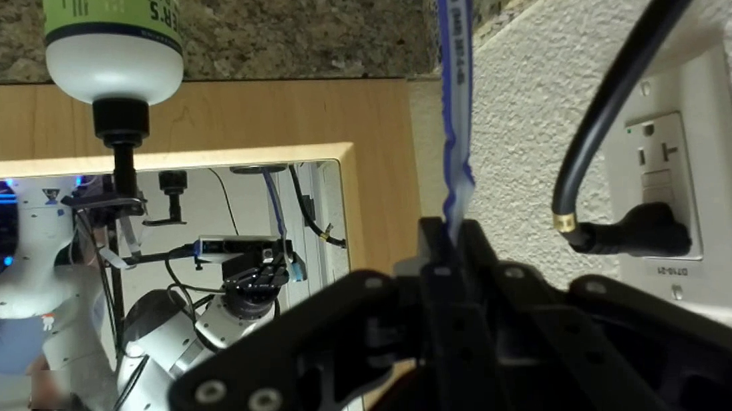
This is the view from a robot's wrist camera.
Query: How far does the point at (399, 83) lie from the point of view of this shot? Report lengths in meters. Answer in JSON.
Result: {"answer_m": 0.437}
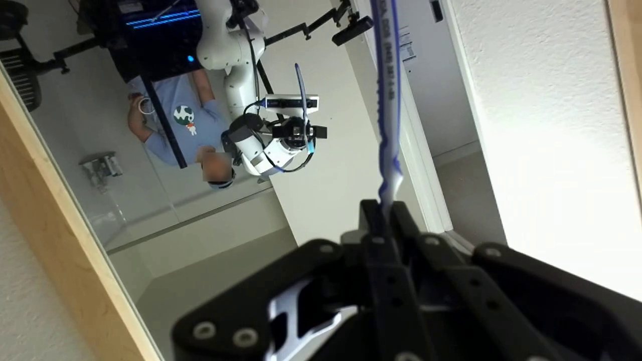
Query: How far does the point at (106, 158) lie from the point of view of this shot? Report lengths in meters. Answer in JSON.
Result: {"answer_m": 3.473}
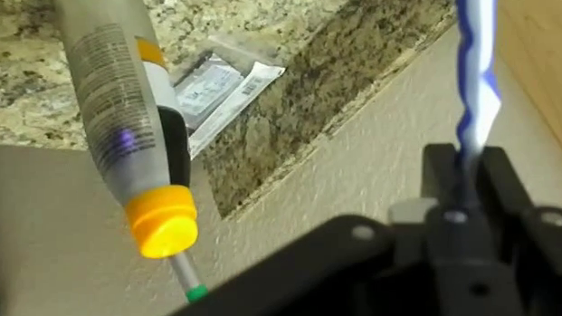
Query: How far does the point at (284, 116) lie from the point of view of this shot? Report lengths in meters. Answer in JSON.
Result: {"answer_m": 0.578}
